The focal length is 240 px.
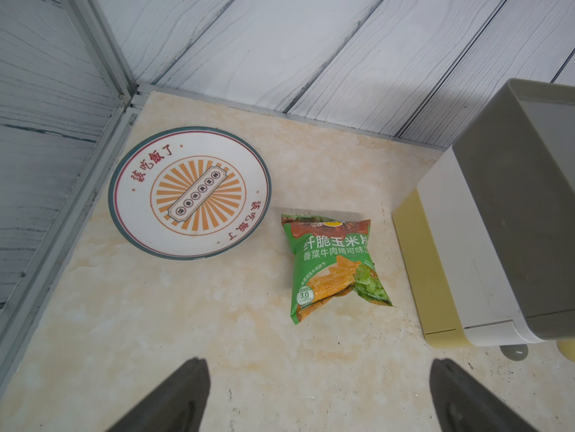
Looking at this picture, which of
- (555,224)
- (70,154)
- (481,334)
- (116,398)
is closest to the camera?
(555,224)

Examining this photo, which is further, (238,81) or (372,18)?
(238,81)

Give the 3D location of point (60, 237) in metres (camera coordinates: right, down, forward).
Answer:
(-0.275, 0.026, 0.325)

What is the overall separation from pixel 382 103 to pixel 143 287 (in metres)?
0.45

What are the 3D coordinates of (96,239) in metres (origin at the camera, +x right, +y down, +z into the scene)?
(-0.227, 0.028, 0.315)

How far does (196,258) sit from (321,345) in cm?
17.9

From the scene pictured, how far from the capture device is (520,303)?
6.97 inches

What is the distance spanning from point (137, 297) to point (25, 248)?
15.8 centimetres

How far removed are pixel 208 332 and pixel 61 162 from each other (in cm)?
31.4

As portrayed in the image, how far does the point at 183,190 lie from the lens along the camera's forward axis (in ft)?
1.16

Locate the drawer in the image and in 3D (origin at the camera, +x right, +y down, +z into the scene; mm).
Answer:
[541,209], at (195, -5, 166)

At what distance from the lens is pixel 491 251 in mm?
205

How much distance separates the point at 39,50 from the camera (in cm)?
34.3

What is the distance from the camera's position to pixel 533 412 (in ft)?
0.88

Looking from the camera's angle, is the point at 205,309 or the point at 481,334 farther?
the point at 205,309

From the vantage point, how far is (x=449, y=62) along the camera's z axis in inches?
14.39

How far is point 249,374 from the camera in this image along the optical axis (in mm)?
265

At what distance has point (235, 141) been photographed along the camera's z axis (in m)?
0.39
